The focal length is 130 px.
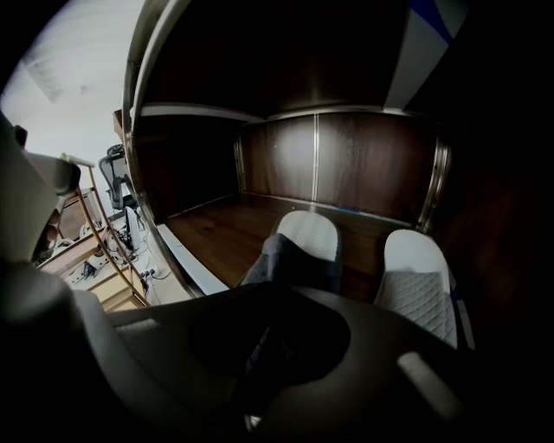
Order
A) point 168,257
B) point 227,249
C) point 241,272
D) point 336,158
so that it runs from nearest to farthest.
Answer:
point 241,272
point 227,249
point 336,158
point 168,257

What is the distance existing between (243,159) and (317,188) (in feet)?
1.169

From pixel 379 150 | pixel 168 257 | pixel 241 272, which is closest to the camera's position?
pixel 241 272

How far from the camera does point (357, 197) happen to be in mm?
348

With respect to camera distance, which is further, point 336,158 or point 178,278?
point 178,278

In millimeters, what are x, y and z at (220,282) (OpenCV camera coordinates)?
(-75, 88, 164)

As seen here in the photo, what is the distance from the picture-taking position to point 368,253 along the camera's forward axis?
201 millimetres

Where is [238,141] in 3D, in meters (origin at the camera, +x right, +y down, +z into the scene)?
(-0.161, -0.352, 0.529)

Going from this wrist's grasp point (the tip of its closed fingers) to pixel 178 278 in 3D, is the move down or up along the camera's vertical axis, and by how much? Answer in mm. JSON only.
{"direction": "down", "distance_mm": 191}

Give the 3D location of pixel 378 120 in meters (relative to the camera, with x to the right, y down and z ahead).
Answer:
(0.268, -0.253, 0.233)

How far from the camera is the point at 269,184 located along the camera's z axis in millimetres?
522

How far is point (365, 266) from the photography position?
17.4 centimetres

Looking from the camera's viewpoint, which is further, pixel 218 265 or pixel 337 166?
pixel 337 166

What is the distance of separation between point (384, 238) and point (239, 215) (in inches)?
14.43

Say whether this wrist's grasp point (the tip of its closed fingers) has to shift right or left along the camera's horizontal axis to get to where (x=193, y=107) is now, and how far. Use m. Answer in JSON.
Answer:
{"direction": "left", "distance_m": 0.177}

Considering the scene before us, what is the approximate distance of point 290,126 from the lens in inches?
14.81

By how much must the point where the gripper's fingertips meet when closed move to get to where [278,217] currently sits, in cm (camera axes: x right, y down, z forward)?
(1.8, -5.7, 23.6)

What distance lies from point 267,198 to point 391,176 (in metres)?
0.406

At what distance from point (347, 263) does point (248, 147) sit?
54.5 centimetres

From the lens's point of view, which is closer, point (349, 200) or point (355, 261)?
point (355, 261)

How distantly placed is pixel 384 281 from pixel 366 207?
0.279m

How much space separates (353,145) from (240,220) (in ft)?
1.220

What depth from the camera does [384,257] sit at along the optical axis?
0.163 m

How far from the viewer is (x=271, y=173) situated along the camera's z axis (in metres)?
0.496

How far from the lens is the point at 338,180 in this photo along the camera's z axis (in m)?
0.362

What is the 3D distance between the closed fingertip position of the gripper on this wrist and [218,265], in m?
0.122

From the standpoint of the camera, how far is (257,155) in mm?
500
